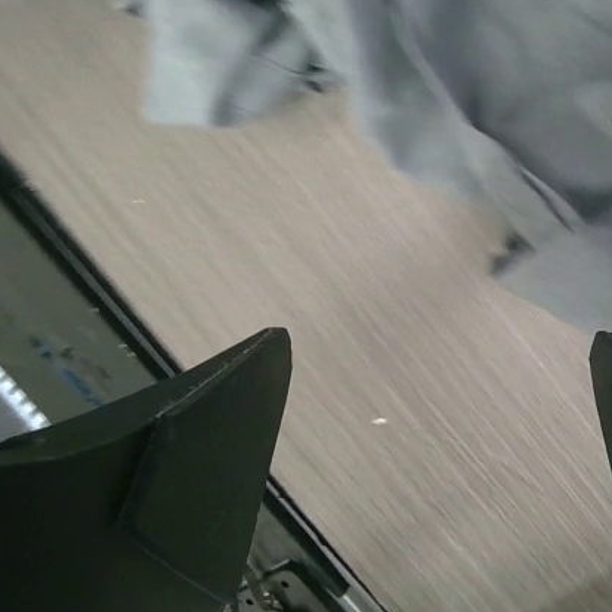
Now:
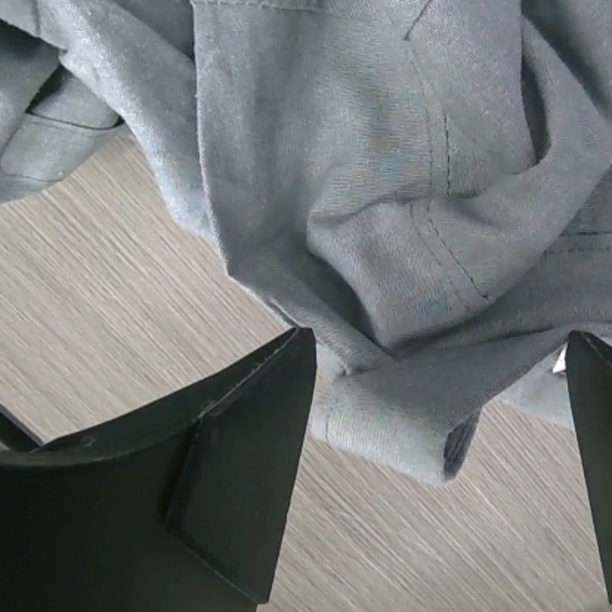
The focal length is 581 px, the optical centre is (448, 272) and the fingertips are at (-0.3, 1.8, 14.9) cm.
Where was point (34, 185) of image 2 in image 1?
[245, 116]
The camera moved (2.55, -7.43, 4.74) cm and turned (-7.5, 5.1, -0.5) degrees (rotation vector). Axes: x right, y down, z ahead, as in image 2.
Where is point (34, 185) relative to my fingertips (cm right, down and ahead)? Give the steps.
Match in image 1: (245, 116)
Lens distortion: small
With the camera's turn undone = (245, 116) rotated by (7.5, -5.1, 0.5) degrees = (175, 21)
Disparity in y = 21 - 185 = -164 px
Pixels from centre = 21 - 272 = -251 px
Depth = (focal length * move down - pixels from centre * move ahead) / disparity = (581 * (-7.43) - (-251) * 4.74) / (-164) = (-4316.83 - (-1189.74)) / (-164) = -3127.09 / (-164) = 19.1 cm
Right of the camera ~ -13.8 cm
Down from the camera ~ -2.9 cm
Offset = (right, down, depth) - fingertips = (-13.8, -2.9, 19.1) - (-0.3, 1.8, 14.9) = (-13.5, -4.7, 4.2) cm
Between the fingers? no
